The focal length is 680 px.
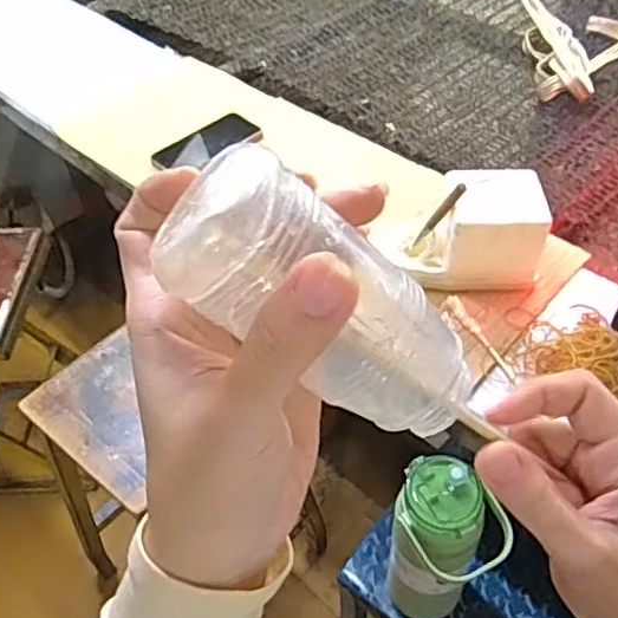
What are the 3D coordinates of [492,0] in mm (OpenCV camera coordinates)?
(406, -671, 1518)

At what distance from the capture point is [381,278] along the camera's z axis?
0.692 feet

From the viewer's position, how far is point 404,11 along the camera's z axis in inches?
54.94

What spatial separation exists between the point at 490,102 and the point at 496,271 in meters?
0.55

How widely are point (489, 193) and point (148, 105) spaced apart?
645mm

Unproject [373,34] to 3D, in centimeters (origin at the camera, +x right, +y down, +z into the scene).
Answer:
(13.1, -52.8, 135.1)

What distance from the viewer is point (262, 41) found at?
131.7cm

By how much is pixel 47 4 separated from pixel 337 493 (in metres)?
1.17

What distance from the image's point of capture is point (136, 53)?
1270 millimetres

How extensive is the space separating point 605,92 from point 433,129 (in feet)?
1.04

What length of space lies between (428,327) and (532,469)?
0.263 ft

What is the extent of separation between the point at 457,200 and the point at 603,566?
580 millimetres

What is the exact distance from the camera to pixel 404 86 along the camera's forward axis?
1.25 m

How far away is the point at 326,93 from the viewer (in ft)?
3.92

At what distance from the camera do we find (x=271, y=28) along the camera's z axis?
1.36m

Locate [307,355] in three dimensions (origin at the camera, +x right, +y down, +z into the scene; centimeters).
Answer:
(0.0, 1.3, 18.1)

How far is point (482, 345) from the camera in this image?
76.6 cm

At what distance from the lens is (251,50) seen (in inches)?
51.09
